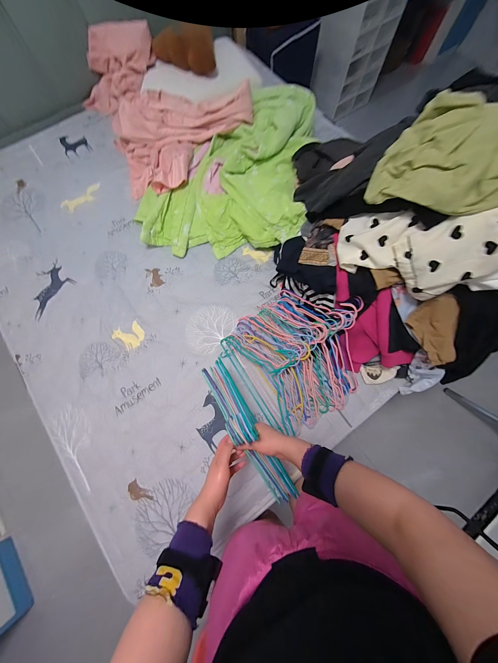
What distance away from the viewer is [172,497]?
71.9cm

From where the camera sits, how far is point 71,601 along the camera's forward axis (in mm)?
1212

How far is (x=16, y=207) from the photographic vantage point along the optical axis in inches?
38.96

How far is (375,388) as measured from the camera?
2.645 ft

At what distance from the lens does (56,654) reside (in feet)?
3.688

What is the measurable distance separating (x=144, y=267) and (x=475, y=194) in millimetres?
981

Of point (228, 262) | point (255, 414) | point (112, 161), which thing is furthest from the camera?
point (112, 161)

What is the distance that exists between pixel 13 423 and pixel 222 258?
5.134 ft

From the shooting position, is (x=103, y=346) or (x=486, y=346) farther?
(x=103, y=346)

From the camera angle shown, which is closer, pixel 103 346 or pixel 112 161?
pixel 103 346

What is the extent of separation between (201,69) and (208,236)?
778mm

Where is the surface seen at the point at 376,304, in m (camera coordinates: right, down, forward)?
(0.365, -0.078, 0.666)

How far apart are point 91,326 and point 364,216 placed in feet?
3.189

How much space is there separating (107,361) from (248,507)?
0.681 m

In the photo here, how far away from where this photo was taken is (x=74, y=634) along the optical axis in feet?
3.797

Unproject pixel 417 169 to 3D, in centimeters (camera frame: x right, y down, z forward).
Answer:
(35.2, -34.0, 48.6)

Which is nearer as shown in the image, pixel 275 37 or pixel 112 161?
pixel 112 161

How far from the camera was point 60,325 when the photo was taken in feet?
2.879

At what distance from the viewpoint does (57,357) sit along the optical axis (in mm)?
844

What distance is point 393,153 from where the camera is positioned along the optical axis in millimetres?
518

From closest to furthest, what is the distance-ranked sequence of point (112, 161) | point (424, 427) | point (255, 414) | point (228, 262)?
1. point (255, 414)
2. point (228, 262)
3. point (112, 161)
4. point (424, 427)

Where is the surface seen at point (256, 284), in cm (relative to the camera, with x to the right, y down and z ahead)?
(2.8, -18.7, 92.1)

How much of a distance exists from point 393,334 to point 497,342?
27.6cm
